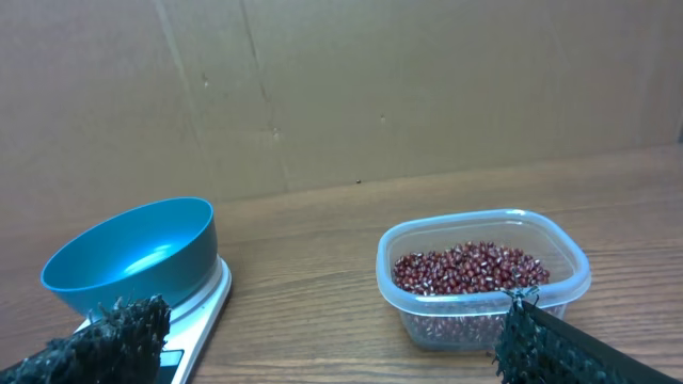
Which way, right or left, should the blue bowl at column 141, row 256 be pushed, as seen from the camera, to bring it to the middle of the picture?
right
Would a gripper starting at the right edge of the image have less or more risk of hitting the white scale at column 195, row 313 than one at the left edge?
less
